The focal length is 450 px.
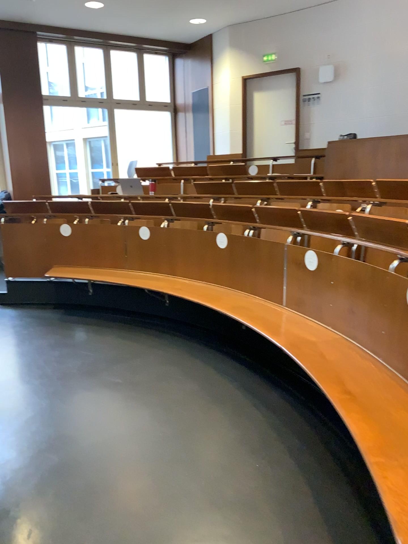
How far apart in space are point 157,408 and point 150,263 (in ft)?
6.75

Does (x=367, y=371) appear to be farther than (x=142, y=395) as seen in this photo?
No

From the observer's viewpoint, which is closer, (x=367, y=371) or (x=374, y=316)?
(x=367, y=371)

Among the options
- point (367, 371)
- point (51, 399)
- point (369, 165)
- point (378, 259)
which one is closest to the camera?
point (367, 371)

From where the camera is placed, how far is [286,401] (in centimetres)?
304

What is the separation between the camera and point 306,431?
106 inches

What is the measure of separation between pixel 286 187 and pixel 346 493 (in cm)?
323

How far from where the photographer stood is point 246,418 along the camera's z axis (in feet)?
9.37

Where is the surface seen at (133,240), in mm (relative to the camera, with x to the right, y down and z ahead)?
(-754, -282, 4926)

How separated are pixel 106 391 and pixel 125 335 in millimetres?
1123

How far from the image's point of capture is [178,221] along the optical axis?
4.56 m

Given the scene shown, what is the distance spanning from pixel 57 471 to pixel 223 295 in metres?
1.92

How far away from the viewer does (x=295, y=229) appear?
3404 mm

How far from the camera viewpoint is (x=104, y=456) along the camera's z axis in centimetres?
251

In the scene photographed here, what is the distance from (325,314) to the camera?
120 inches

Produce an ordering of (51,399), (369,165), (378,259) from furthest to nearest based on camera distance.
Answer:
(369,165), (51,399), (378,259)

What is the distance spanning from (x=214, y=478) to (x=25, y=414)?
1402 millimetres

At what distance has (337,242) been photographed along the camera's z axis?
2961 millimetres

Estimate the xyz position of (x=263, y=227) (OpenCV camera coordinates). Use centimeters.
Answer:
(50, -32, 375)

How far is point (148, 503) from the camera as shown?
84.3 inches

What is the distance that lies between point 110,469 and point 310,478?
1.04 meters

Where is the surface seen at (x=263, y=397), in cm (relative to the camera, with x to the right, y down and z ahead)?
(42, 91, 312)

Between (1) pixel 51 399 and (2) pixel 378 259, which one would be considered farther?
(1) pixel 51 399
